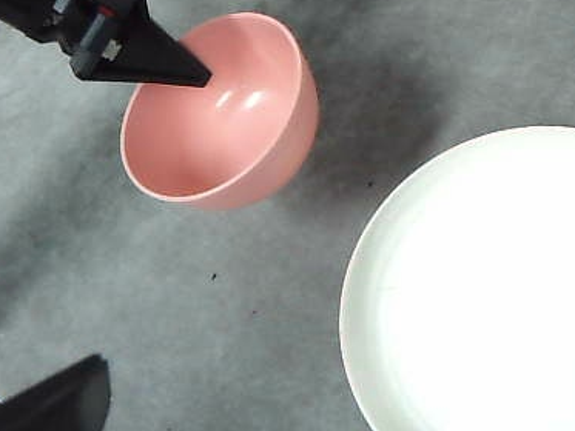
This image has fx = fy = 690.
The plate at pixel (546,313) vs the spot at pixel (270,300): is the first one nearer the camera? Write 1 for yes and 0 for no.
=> 1
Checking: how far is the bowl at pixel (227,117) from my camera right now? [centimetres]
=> Around 46.9 centimetres.
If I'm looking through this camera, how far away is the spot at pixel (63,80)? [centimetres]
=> Roughly 63.4 centimetres.
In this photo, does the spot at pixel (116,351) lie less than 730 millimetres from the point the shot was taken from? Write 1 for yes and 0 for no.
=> 1
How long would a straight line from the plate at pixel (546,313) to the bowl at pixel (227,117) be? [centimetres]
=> I'd say 24.0 centimetres.
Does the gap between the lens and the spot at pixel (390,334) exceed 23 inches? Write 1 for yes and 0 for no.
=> 0
